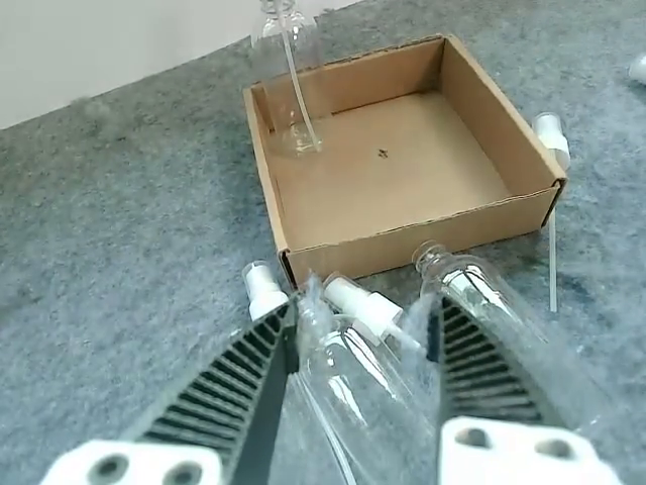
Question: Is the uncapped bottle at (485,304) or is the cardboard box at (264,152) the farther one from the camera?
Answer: The cardboard box.

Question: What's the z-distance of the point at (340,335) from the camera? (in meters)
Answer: It's 0.236 meters away.

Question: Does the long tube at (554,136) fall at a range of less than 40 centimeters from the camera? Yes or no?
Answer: yes

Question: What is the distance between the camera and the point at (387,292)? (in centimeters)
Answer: The camera is 25.4 centimeters from the point at (387,292).

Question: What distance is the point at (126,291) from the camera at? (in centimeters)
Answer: Its depth is about 27.9 centimeters.

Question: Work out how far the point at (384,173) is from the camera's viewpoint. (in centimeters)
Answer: Roughly 30.7 centimeters from the viewpoint.

